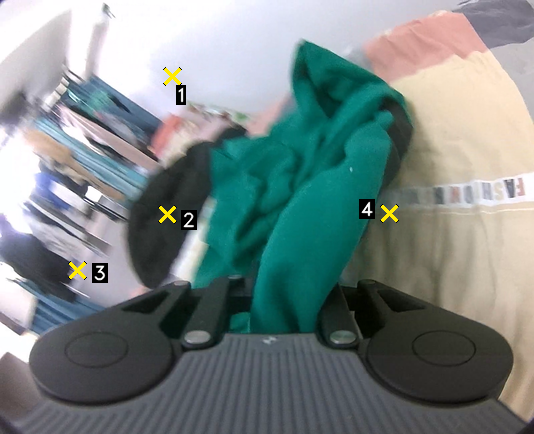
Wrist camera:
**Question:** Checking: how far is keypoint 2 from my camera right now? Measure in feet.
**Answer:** 2.5 ft

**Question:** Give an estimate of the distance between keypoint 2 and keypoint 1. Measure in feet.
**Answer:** 4.8 ft

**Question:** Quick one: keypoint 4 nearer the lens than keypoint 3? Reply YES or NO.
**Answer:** YES

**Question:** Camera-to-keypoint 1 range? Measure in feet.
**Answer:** 5.4 ft

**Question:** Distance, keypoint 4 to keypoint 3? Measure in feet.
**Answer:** 7.2 ft

